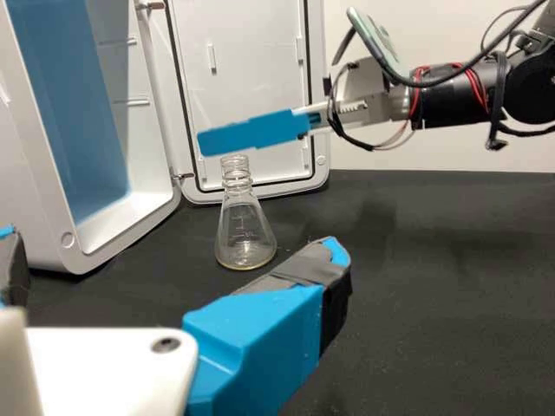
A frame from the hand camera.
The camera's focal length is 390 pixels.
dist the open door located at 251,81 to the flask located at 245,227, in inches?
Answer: About 11.6 inches.
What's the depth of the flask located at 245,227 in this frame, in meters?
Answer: About 0.469 meters.
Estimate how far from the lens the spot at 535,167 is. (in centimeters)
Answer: About 74.0 centimeters.
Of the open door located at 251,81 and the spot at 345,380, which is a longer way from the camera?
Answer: The open door located at 251,81.
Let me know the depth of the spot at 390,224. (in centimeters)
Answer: About 56.6 centimeters.
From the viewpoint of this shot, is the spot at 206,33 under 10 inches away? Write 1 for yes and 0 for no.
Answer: 0
